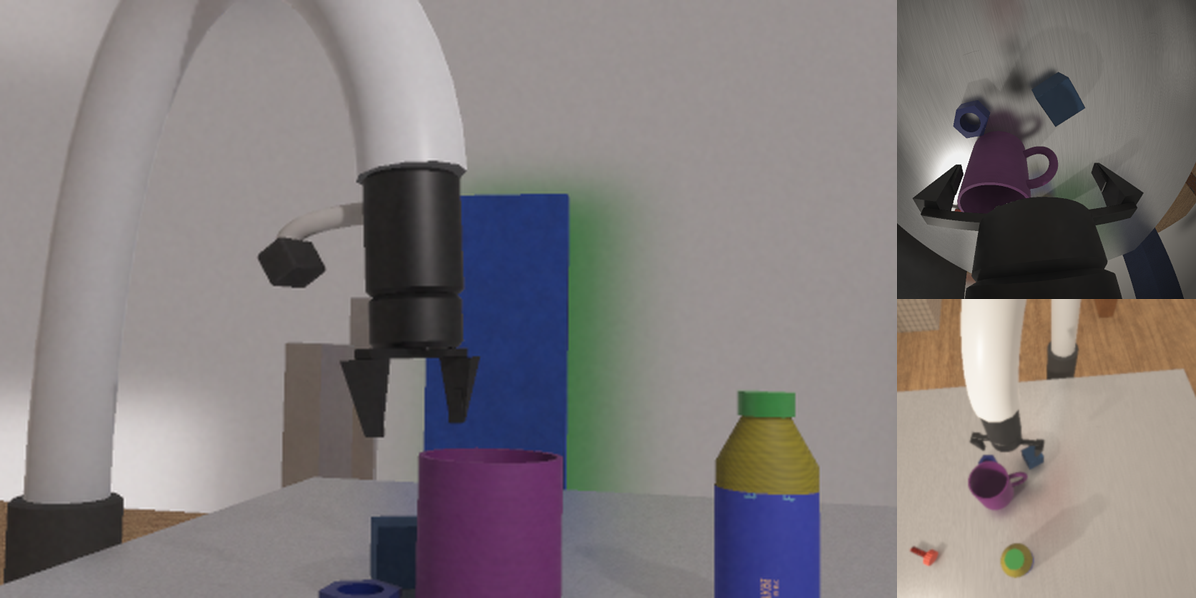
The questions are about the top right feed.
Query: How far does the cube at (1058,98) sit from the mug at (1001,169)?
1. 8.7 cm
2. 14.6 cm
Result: 1
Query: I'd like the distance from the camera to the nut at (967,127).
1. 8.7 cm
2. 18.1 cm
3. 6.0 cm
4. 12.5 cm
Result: 2
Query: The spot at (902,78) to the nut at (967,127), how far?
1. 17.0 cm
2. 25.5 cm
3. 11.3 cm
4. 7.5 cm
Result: 3
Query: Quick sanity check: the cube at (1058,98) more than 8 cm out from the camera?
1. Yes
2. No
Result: 1
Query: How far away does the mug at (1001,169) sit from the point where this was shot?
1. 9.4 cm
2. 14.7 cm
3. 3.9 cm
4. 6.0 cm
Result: 2
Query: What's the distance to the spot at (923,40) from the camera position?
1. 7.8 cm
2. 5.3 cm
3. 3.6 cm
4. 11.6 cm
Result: 4
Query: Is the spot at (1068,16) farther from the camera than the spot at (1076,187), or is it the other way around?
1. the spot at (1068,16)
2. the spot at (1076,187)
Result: 2
